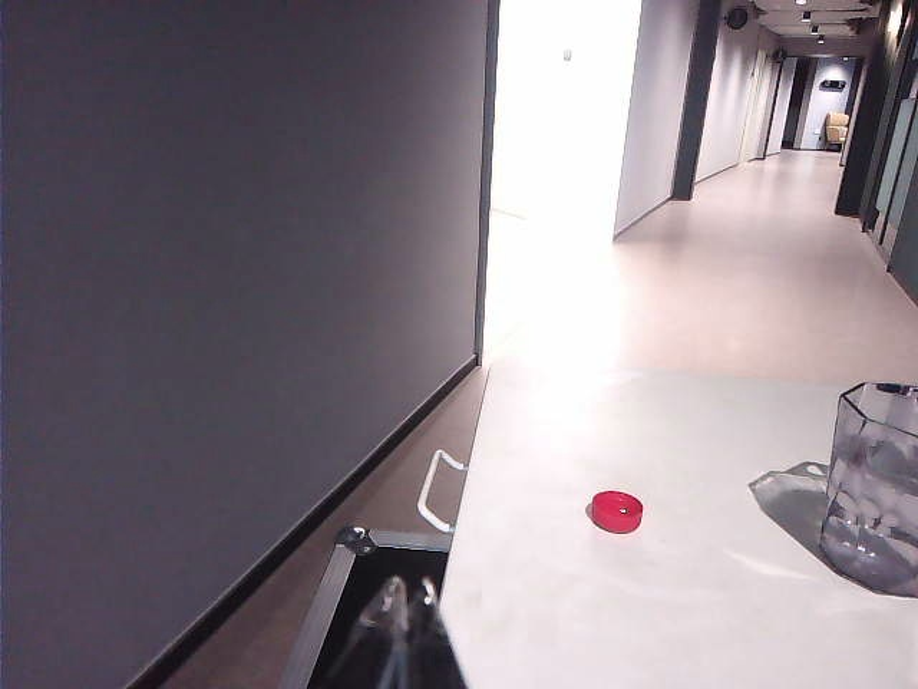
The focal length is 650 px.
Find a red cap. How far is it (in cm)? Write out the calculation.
Pixel: (617, 511)
Edges: (588, 506), (642, 517)
Size in the image = sqrt((642 - 588)^2 + (517 - 506)^2) = 55 px
True size: about 3.5 cm
Depth = focal length * true size / size in the image = 650 * 3.5 / 55 = 41.4 cm
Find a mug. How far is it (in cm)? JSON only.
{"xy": [875, 490], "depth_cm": 37.0}
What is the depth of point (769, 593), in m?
0.38
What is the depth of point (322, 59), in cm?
128.5
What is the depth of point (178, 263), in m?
1.03
